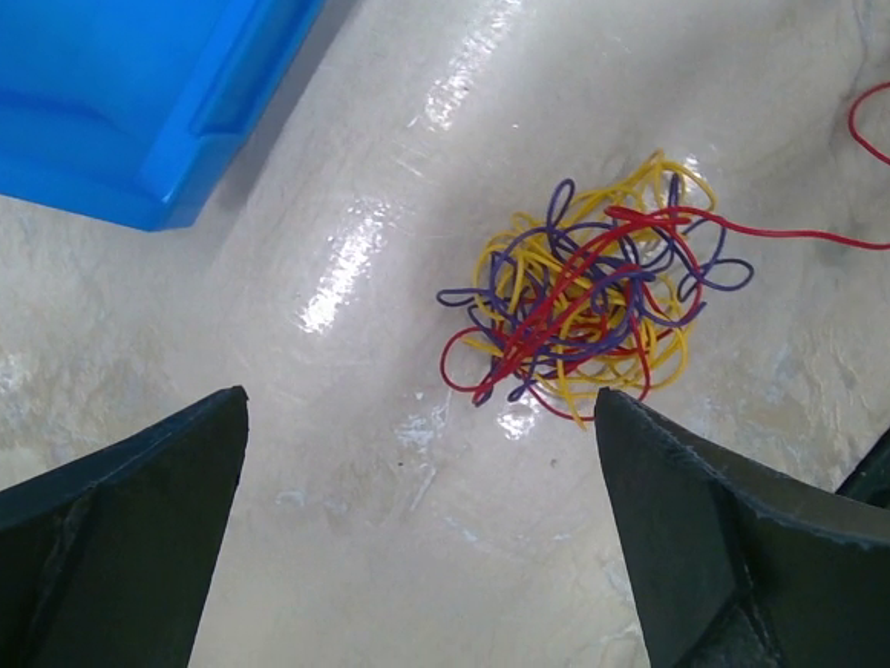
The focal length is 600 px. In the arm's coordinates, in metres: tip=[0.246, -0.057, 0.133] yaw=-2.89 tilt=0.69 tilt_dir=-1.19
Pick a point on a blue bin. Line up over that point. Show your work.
Blue bin: at (121, 58)
Going straight down, the gripper lands at: (460, 315)
Gap right in the picture ≈ -0.145 m
Gap up in the picture ≈ 0.111 m
Picture right, in the arm's axes = (cos(yaw), sin(yaw)) = (cos(-2.89), sin(-2.89)) = (-0.969, -0.249)
Picture up, in the arm's axes = (-sin(yaw), cos(yaw)) = (0.249, -0.969)
Move = gap right * picture right + gap up * picture up = -0.145 * (-0.969, -0.249) + 0.111 * (0.249, -0.969) = (0.168, -0.071) m
Goal = tip + move = (0.246, -0.057) + (0.168, -0.071) = (0.414, -0.128) m
Length of the move = sqrt(0.168^2 + (-0.071)^2) = 0.182 m
Lined up before the move (within 0.02 m)? 0.182 >= 0.02, so no
